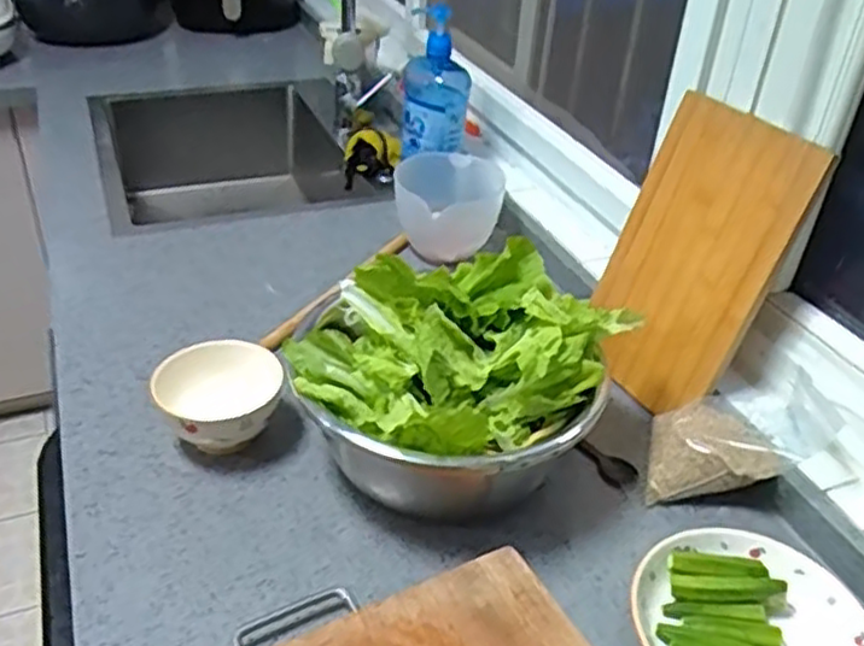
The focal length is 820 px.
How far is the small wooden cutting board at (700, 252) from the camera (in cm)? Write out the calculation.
Endpoints: (764, 120), (627, 393)
True size ≈ 29.8 cm
Apparent size = √((764 − 627)² + (393 − 120)²) = 305 px
Depth = focal length × true size ÷ apparent size = 820 × 29.8 ÷ 305 = 80.1 cm
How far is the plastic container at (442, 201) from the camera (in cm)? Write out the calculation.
Endpoints: (449, 152), (449, 263)
True size ≈ 14.3 cm
Apparent size = 263 − 152 = 111 px
Depth = focal length × true size ÷ apparent size = 820 × 14.3 ÷ 111 = 105.6 cm
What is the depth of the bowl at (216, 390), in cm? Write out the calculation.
Endpoints: (148, 388), (283, 388)
True size ≈ 12.5 cm
Apparent size = 283 − 148 = 135 px
Depth = focal length × true size ÷ apparent size = 820 × 12.5 ÷ 135 = 75.9 cm
